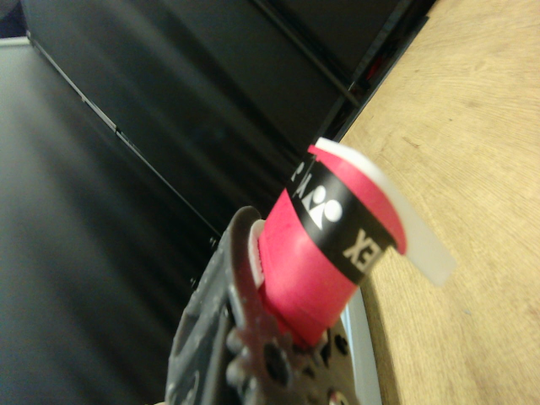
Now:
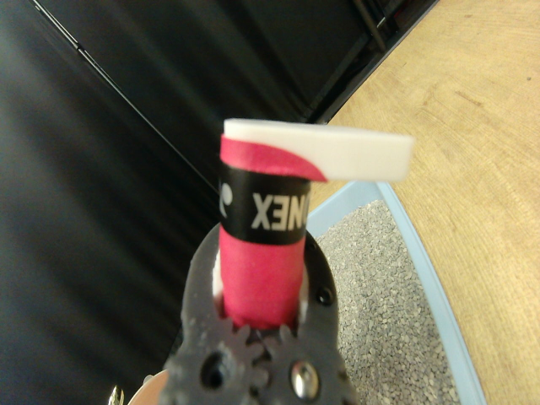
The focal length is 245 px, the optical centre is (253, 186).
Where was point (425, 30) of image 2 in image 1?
[388, 87]
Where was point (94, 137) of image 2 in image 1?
[119, 197]
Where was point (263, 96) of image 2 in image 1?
[260, 153]
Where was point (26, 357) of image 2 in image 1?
[41, 403]
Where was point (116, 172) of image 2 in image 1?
[134, 227]
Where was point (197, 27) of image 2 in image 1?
[201, 104]
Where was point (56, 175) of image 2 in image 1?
[85, 232]
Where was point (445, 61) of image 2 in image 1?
[398, 111]
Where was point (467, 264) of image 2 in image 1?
[399, 289]
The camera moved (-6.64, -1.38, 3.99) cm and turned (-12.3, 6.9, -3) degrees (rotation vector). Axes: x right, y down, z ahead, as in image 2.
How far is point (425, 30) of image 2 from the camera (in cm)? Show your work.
In image 1: (388, 87)
Lens distortion: too large to triangulate
Estimated depth ≈ 36.6 cm
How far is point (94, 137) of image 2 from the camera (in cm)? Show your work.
In image 1: (119, 197)
Lens distortion: small
Without the rotation = (119, 197) rotated by (12.3, -6.9, 3) degrees = (76, 134)
Parallax in x = 76 - 94 = -18 px
Pixels from centre = 76 - 253 = -177 px
Depth = (focal length × move right - pixels from centre × move ahead) / parallax = (245 × (-6.64) - (-177) × 3.99) / (-18) = (-1626.8 - (-706.23)) / (-18) = -920.57 / (-18) = 51.1 cm
